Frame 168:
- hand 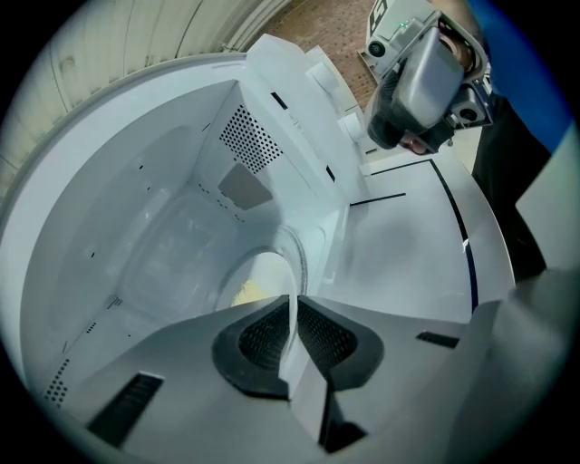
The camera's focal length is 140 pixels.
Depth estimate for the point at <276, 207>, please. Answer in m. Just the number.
0.217
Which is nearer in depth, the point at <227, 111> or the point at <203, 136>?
point at <227, 111>
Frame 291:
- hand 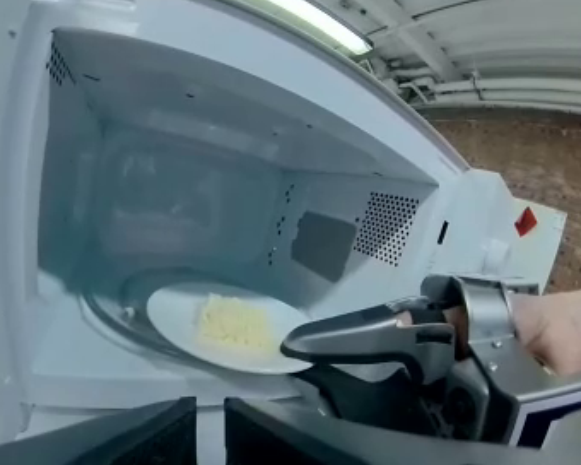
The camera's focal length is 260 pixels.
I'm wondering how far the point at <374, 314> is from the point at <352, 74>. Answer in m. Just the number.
0.145
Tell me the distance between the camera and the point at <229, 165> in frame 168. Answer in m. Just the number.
0.171
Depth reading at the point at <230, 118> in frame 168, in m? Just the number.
0.110
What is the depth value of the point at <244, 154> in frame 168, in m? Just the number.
0.149
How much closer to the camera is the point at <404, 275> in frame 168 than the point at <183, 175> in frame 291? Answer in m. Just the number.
0.234
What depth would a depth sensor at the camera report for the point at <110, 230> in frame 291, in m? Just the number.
0.300
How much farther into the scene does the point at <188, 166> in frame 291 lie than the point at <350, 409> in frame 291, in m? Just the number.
0.205
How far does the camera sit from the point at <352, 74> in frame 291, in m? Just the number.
0.149
